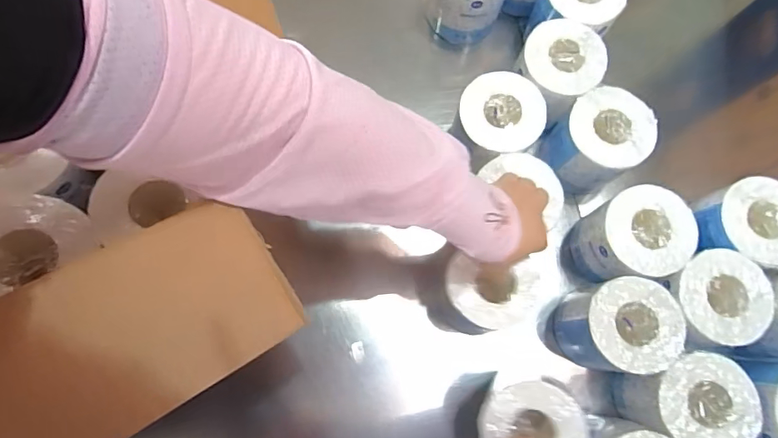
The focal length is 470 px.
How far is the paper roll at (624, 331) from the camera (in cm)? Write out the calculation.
Edge pixels: (544, 325), (686, 325)
Actual size ≈ 16.0 cm
Apparent size = 686 - 544 = 142 px
Depth = focal length × actual size / apparent size = 470 × 16.0 / 142 = 53.0 cm
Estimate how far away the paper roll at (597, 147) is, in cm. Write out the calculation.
Edge pixels: (555, 174), (645, 103)
Actual size ≈ 14.4 cm
Apparent size = √((645 - 555)² + (174 - 103)²) = 115 px
Depth = focal length × actual size / apparent size = 470 × 14.4 / 115 = 58.9 cm
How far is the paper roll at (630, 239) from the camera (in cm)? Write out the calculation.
Edge pixels: (563, 243), (698, 243)
Actual size ≈ 16.1 cm
Apparent size = 698 - 563 = 135 px
Depth = focal length × actual size / apparent size = 470 × 16.1 / 135 = 56.1 cm
